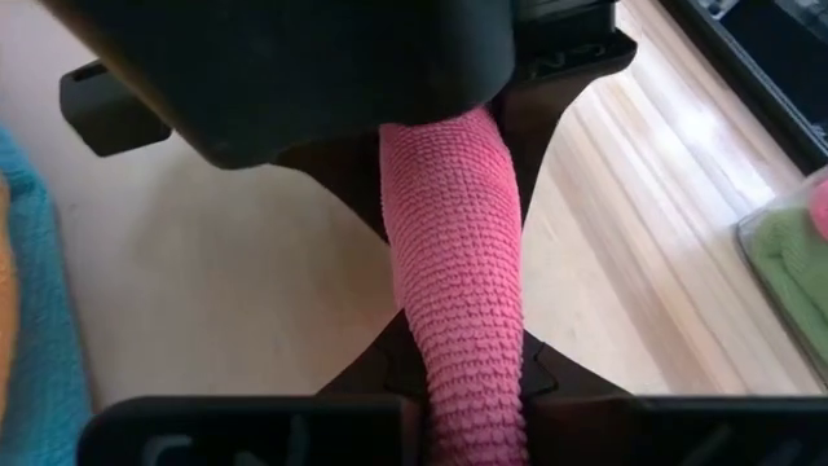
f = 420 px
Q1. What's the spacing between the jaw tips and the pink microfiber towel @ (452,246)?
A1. 34 mm in a straight line.

